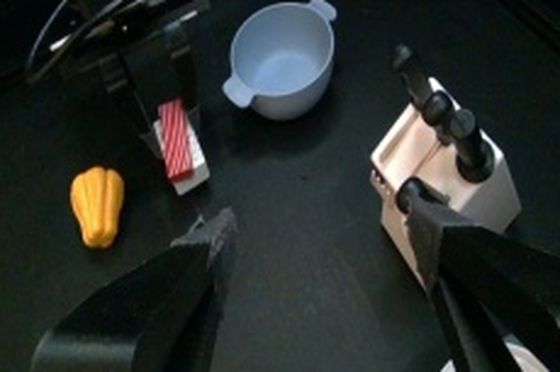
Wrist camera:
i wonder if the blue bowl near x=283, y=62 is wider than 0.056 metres yes
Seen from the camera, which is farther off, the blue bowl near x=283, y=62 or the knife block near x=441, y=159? the blue bowl
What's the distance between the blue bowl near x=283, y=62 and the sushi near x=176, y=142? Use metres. 0.172 metres
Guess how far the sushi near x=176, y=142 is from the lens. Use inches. 16.9 inches
